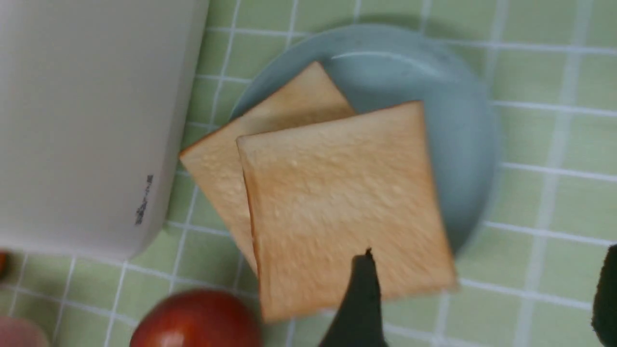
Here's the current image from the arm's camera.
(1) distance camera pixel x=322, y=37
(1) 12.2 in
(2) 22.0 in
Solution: 1
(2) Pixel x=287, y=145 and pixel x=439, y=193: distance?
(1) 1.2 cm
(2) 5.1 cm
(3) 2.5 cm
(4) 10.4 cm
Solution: 4
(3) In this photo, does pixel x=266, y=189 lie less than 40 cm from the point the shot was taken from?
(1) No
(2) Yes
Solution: 2
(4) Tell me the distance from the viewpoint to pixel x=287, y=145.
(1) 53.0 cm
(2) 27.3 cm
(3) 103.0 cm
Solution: 2
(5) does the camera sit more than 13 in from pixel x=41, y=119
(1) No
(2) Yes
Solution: 1
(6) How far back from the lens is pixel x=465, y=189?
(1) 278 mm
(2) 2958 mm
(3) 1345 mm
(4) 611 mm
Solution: 1
